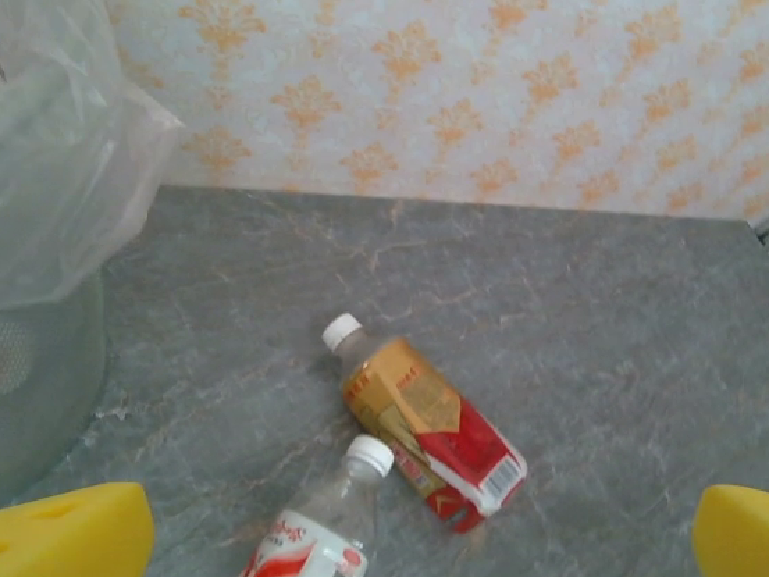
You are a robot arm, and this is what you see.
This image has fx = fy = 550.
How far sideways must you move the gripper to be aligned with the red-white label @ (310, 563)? left: 2.5 inches
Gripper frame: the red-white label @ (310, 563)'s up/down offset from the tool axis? down: 7.7 inches
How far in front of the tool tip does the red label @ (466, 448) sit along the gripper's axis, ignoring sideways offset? 9.1 inches
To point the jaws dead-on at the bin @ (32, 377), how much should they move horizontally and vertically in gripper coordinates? left: 7.4 inches / down: 2.8 inches
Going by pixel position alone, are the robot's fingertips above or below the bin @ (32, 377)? below
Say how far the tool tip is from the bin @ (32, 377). 9.8 inches
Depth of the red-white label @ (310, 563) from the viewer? 12.2 inches
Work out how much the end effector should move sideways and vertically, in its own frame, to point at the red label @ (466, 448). right: 1.2 inches / down: 7.1 inches
